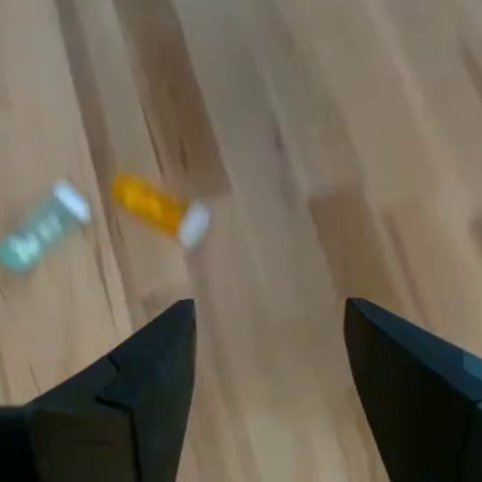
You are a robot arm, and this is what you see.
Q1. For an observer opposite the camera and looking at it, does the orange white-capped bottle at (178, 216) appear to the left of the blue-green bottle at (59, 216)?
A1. yes

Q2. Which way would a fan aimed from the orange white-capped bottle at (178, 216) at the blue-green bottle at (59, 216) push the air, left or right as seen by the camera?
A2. left

